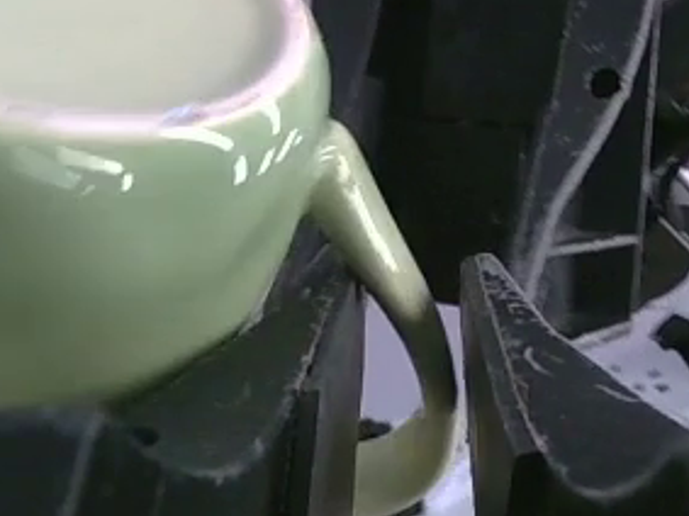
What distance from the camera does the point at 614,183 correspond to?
238 millimetres

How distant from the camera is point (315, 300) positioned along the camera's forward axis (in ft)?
0.391

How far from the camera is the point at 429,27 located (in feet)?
0.844

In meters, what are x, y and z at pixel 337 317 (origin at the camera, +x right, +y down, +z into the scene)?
(-0.001, 0.007, 0.115)

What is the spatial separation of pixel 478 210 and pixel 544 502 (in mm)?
194

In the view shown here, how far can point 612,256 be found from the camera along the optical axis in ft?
0.788

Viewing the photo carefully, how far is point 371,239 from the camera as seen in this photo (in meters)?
0.128

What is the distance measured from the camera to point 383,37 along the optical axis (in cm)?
24.8

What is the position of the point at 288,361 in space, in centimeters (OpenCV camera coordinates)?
(-0.5, 1.0, 9.9)

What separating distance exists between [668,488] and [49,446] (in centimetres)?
2.5

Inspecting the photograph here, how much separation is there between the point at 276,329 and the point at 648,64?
0.539 feet

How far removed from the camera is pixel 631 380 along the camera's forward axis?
0.559 metres

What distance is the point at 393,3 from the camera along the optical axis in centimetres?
25.5

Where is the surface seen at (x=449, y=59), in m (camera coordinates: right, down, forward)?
(0.029, -0.054, 0.254)

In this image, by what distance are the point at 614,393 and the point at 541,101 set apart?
16.8 centimetres

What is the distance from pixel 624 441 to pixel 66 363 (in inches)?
2.15

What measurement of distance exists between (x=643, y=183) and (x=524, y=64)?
0.045 metres

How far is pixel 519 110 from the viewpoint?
0.249 m
